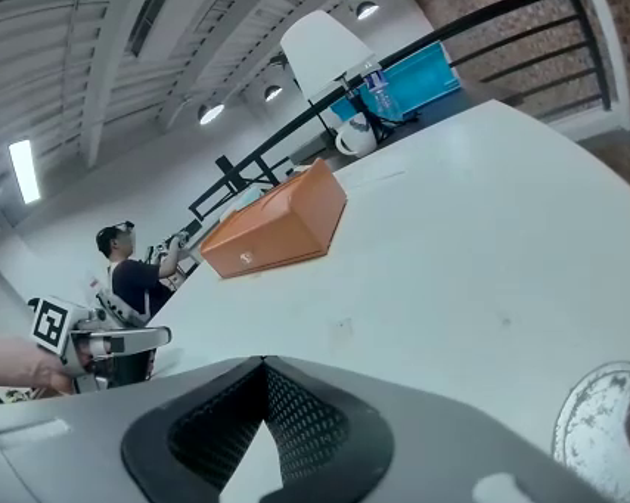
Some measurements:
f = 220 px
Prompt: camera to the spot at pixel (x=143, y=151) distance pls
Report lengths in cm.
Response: 312.4 centimetres

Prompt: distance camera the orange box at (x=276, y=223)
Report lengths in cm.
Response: 25.0 centimetres

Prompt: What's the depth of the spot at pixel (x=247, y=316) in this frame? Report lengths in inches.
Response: 9.5 inches

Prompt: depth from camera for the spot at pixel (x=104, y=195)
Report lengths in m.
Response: 2.567 metres

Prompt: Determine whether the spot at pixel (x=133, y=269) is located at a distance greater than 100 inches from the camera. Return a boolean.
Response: False

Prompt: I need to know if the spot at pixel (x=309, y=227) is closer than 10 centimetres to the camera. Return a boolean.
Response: False

